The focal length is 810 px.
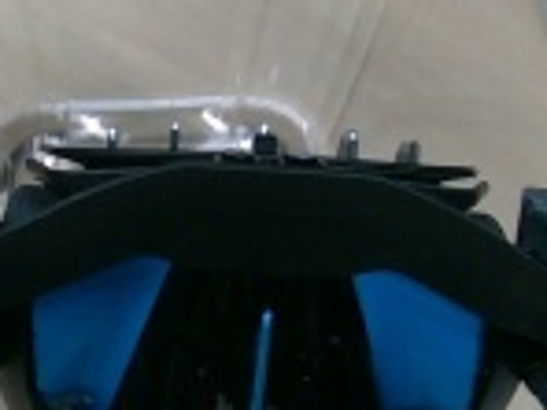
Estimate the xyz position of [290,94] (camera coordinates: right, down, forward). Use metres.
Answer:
(0.005, -0.041, 0.300)

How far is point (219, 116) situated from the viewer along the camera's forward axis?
0.295 m

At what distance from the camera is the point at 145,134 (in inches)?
11.26

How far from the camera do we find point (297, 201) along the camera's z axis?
0.077 meters

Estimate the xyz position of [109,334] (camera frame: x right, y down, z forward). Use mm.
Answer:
(-18, 14, 86)

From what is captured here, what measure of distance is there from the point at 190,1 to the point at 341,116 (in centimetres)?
7.0

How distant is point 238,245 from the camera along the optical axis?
78 mm

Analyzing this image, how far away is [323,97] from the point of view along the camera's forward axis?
0.980 ft

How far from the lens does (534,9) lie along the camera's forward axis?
0.168 m

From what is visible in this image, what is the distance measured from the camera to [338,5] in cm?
26.1

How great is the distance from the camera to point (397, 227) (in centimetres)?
7.8

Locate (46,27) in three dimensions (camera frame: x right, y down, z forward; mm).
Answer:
(-76, -59, 260)

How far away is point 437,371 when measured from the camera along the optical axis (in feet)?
0.291

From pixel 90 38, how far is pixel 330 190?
0.213m

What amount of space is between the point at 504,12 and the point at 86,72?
155mm

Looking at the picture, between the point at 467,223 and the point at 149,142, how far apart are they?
0.704 feet
